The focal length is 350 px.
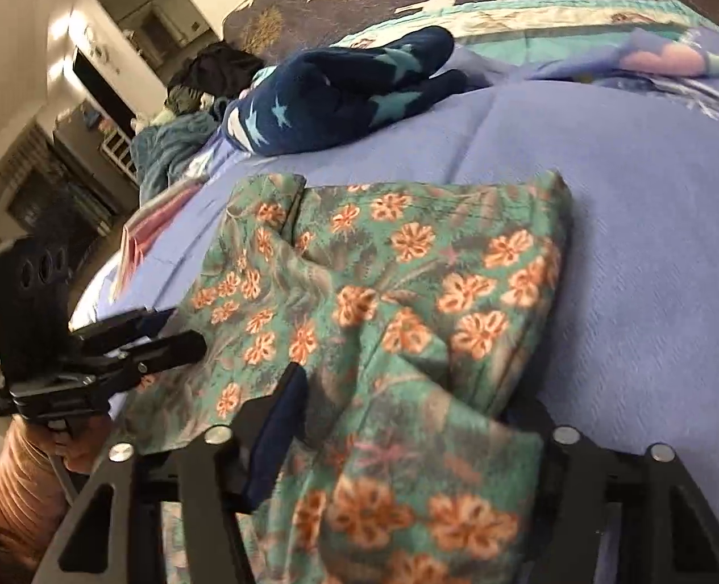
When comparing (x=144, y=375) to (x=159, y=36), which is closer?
(x=144, y=375)

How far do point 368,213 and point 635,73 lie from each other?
21.8 centimetres

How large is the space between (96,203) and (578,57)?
5208mm

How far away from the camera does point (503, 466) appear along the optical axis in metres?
0.070

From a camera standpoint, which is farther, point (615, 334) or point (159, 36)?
point (159, 36)

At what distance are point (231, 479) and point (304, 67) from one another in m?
0.279

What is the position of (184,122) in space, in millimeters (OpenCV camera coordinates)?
(-572, -527, 924)

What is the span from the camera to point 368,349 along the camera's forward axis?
11.6 centimetres

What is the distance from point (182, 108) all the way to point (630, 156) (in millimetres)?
1473

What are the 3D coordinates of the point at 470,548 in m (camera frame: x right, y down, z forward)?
(0.024, 0.059, 0.061)

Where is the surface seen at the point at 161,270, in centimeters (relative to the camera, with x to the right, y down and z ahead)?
(-21.5, -2.1, 33.5)

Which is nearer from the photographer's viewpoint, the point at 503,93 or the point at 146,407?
the point at 146,407

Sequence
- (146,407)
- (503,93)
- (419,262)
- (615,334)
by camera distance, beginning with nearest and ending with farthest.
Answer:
(615,334), (419,262), (146,407), (503,93)

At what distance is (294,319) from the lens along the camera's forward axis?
0.484ft

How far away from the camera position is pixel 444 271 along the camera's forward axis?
0.434 feet

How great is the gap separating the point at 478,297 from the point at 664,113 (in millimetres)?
164

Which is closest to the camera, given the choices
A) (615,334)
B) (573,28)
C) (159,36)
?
(615,334)

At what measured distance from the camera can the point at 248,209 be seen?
8.03 inches

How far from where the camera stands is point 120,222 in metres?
3.738

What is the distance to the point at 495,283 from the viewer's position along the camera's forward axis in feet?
0.384

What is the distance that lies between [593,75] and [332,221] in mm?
221

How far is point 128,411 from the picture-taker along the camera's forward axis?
170mm

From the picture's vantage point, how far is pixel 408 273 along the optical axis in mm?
141
